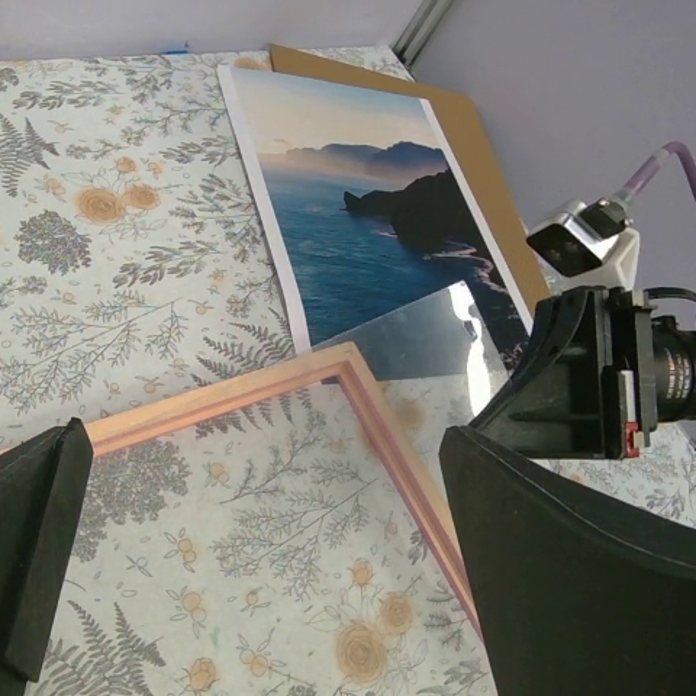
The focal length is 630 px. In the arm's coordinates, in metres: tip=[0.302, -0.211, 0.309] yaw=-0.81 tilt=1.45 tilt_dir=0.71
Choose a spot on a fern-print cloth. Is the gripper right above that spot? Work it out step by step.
Fern-print cloth: pixel (58, 213)
Spot straight below the gripper: (88, 623)
Offset right in the picture ≈ -0.074 m
Offset up in the picture ≈ 0.311 m
Picture right, in the arm's axes = (cos(yaw), sin(yaw)) = (cos(-0.81), sin(-0.81)) = (0.689, -0.724)
Picture up, in the arm's axes = (-sin(yaw), cos(yaw)) = (0.724, 0.689)
Move = offset right · picture right + offset up · picture up = -0.074 · (0.689, -0.724) + 0.311 · (0.724, 0.689) = (0.174, 0.268) m
Goal = tip + move = (0.302, -0.211) + (0.174, 0.268) = (0.476, 0.057) m
Length of the move = √(0.174² + 0.268²) = 0.320 m
Lined up (within 0.02 m)? 0.320 ≥ 0.02, so no
